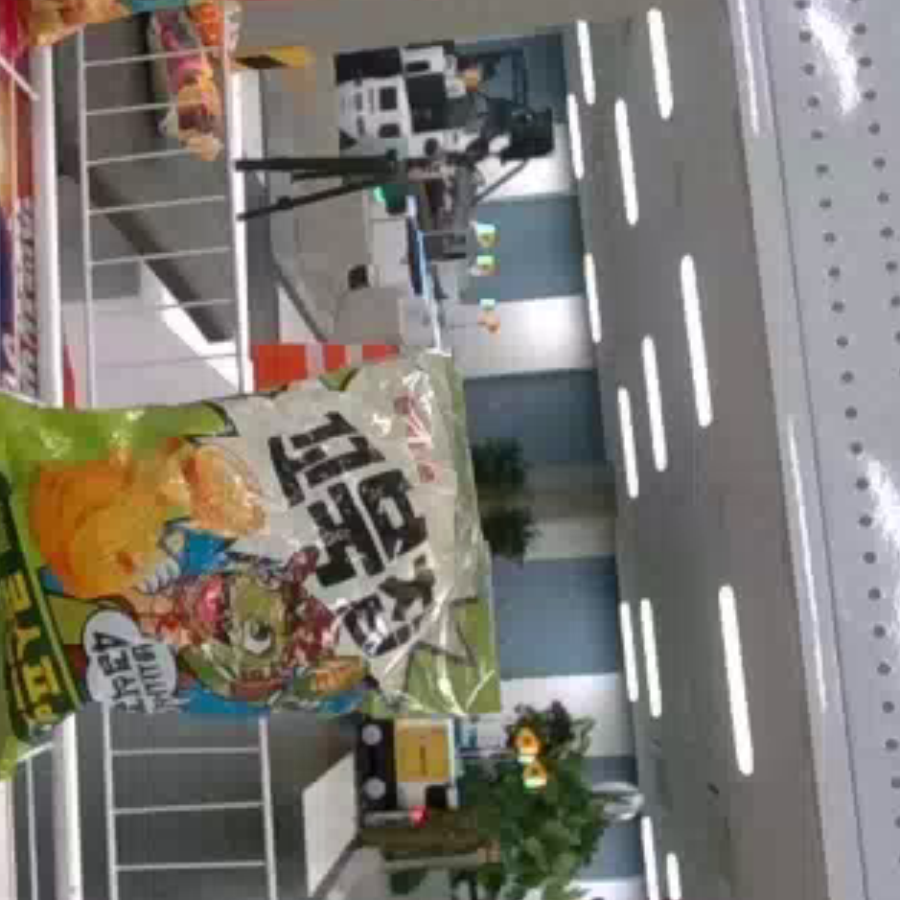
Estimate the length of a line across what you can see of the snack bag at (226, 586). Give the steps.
Real size ≈ 13.3 cm
Endpoints: (205, 405), (242, 710)
Apparent size = √((242 − 205)² + (710 − 405)²) = 307 px
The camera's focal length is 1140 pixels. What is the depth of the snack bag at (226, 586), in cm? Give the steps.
Depth = focal length × real size ÷ apparent size = 1140 × 13.3 ÷ 307 = 49.4 cm
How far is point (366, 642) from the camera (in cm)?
47.4
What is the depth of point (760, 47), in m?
0.527
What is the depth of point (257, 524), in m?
0.475
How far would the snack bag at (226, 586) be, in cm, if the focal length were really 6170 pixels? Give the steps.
Depth = focal length × real size ÷ apparent size = 6170 × 13.3 ÷ 307 = 267.3 cm
